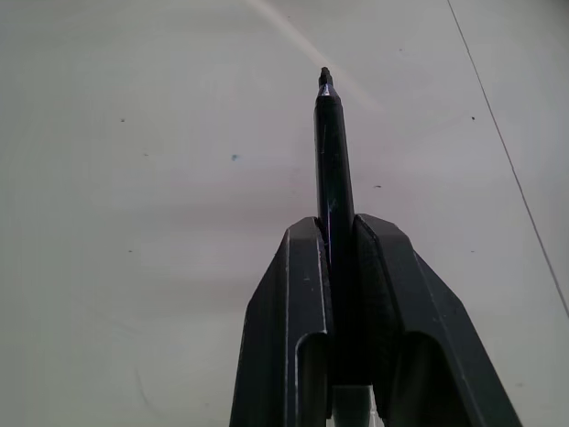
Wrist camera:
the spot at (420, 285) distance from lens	64 millimetres.
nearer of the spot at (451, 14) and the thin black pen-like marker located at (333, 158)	The thin black pen-like marker located at (333, 158).
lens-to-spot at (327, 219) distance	90 millimetres.
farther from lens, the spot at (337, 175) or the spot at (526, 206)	The spot at (526, 206).
